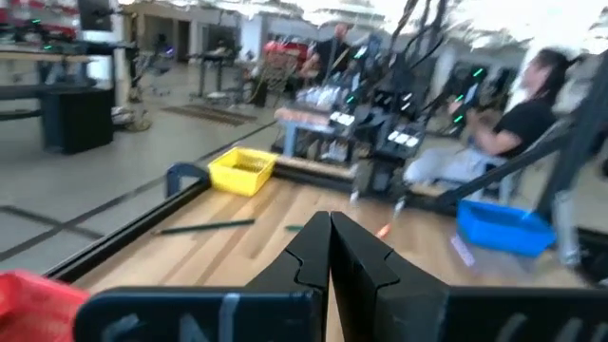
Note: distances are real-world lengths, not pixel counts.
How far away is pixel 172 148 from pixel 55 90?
1.109 metres

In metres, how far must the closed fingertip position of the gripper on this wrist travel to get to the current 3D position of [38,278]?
0.341

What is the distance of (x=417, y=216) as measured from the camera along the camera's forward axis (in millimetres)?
700

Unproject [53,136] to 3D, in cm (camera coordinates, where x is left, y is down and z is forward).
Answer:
(228.3, -33.6, 275.3)

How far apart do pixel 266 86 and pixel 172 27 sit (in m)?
1.670

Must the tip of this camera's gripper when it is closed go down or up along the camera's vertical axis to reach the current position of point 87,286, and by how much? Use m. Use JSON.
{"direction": "down", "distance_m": 0.118}

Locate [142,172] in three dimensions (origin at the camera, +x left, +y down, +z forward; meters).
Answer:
(1.433, -0.009, 2.692)

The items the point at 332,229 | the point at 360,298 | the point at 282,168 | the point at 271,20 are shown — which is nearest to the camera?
the point at 360,298

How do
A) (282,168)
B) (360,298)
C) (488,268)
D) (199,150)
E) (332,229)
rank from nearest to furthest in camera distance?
(360,298) → (332,229) → (488,268) → (282,168) → (199,150)

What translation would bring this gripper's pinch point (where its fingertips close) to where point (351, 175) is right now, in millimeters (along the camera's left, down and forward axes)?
(-114, -14, 738)

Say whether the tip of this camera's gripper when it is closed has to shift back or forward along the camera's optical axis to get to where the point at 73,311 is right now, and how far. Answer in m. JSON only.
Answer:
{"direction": "forward", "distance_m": 0.178}

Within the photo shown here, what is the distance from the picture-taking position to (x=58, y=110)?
2.658 meters

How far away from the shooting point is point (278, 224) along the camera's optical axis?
22.56 inches

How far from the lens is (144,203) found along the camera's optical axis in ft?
7.261

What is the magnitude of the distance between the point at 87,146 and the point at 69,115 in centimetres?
35.8

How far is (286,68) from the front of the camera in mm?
4772

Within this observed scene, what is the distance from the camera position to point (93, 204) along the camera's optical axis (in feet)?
6.880

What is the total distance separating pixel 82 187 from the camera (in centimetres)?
230.2

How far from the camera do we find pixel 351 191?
760 millimetres

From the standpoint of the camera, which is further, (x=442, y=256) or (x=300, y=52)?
(x=300, y=52)

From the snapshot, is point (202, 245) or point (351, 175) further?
point (351, 175)

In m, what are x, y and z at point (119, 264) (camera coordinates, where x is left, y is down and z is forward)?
(0.252, 0.123, 0.411)

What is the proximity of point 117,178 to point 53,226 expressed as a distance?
0.769m

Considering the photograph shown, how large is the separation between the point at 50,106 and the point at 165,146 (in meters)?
1.045

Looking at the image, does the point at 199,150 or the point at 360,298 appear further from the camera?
the point at 199,150

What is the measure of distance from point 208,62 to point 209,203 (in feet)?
15.977

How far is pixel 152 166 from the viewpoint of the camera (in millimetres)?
2855
